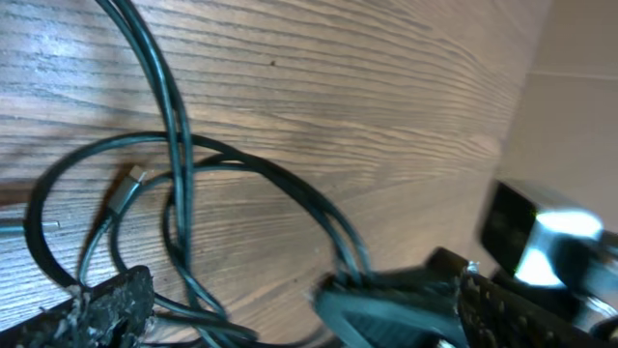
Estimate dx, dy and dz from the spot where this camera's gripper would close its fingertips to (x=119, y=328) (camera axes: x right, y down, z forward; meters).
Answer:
(-0.049, 0.007, -0.013)

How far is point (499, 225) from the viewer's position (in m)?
0.17

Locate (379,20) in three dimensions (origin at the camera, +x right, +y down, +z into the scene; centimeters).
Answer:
(6.6, -14.7, 29.9)

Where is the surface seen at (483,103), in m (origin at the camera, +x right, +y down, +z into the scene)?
(0.312, -0.127, 0.561)

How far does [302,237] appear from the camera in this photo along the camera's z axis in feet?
1.04

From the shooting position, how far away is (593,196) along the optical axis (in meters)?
0.63

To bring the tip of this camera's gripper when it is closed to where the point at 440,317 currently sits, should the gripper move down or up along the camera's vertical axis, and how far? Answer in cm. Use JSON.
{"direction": "down", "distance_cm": 3.2}

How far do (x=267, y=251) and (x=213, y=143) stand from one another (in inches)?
4.73

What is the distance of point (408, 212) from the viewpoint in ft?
1.57

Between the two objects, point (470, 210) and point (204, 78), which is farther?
point (470, 210)

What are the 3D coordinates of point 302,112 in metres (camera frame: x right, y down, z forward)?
(-0.006, -0.053, 0.267)

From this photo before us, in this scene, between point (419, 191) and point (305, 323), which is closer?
point (305, 323)

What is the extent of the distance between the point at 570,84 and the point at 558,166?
0.561 ft

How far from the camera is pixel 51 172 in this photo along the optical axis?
0.16 metres

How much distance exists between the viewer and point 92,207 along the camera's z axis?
17.7 cm

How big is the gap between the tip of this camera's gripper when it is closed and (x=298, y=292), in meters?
0.27

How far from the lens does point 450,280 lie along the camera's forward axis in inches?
6.61

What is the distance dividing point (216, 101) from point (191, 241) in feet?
0.34

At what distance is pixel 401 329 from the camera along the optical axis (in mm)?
153

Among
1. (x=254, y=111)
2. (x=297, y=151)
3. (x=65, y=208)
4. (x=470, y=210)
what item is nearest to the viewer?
(x=65, y=208)

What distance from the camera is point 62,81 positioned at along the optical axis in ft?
0.50

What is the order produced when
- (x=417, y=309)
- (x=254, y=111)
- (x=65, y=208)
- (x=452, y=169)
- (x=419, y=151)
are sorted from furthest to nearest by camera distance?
(x=452, y=169) → (x=419, y=151) → (x=254, y=111) → (x=65, y=208) → (x=417, y=309)

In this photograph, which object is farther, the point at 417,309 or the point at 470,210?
the point at 470,210

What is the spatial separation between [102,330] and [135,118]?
0.14 metres

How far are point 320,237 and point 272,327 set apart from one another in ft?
0.35

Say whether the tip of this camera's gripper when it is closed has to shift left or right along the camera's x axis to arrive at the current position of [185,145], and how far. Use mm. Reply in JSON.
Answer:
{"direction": "left", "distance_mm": 79}

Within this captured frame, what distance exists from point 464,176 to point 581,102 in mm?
293
